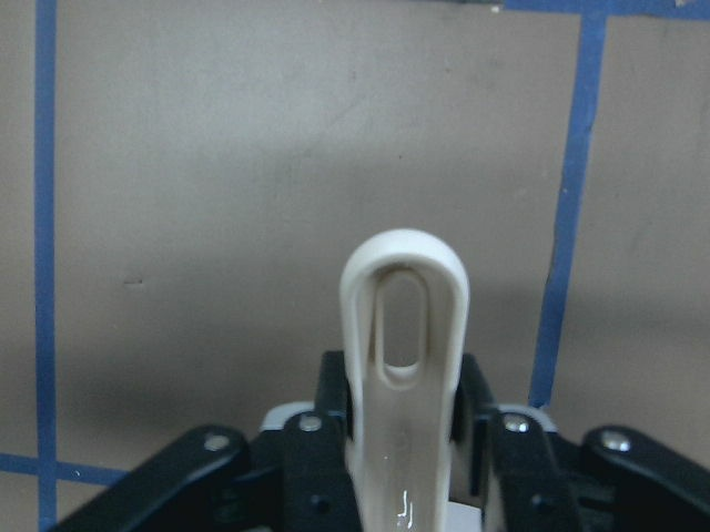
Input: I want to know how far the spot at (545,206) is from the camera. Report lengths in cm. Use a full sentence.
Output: The spot at (545,206) has a depth from the camera of 22.6 cm.
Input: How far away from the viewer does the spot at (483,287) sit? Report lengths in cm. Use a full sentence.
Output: Seen from the camera, the spot at (483,287) lies at a depth of 23.3 cm.
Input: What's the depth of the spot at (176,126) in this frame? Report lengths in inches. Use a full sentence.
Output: The camera sees the spot at (176,126) at a depth of 9.4 in.
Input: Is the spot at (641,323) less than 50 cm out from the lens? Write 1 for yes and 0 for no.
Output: 1
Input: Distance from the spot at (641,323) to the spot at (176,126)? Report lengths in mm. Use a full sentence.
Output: In the real scene, the spot at (176,126) and the spot at (641,323) are separated by 230 mm, point to point.
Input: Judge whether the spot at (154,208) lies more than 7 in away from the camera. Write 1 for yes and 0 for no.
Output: 1
